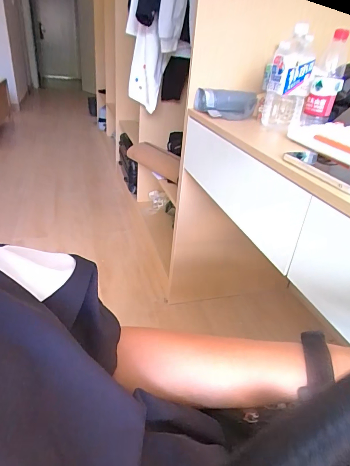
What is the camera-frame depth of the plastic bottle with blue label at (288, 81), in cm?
77.1
